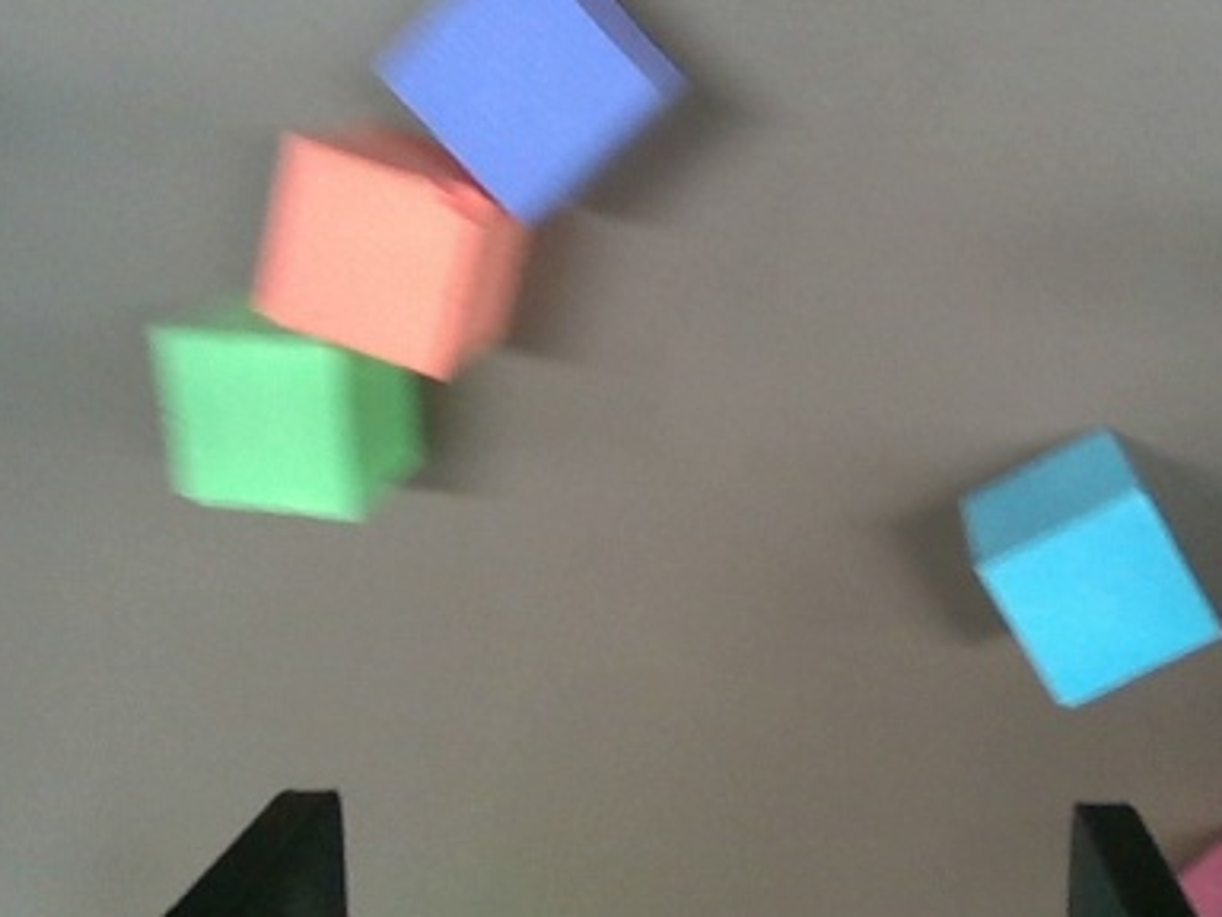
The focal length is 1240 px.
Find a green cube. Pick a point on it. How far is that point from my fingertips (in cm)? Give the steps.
Where the fingertips would meet: at (709, 865), depth ≈ 16.4 cm
Green cube: at (281, 418), depth ≈ 40.3 cm
Ahead = object depth - fingertip depth = 40.3 - 16.4 = 23.9 cm
Right of the fingertips ≈ -15.5 cm
Down from the fingertips ≈ -5.6 cm
Straight-line distance = √(ahead² + right² + down²) = √(23.9² + (-15.5)² + (-5.6)²) = 29.0 cm
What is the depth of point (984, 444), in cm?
45.0
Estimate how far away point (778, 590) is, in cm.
47.2
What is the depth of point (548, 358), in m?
0.448
